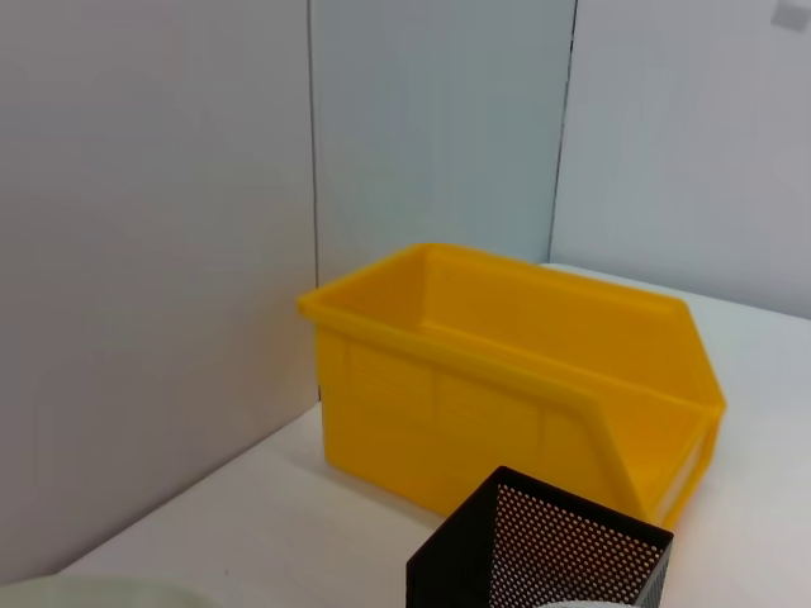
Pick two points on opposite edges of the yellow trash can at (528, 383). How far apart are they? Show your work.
Physical size ≈ 24.2 cm
Opposite edges: (318, 372), (722, 395)
Size in the image = sqrt((722 - 318)^2 + (395 - 372)^2) = 405 px
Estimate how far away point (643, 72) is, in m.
0.774
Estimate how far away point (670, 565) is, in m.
0.429
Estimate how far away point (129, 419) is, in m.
0.442
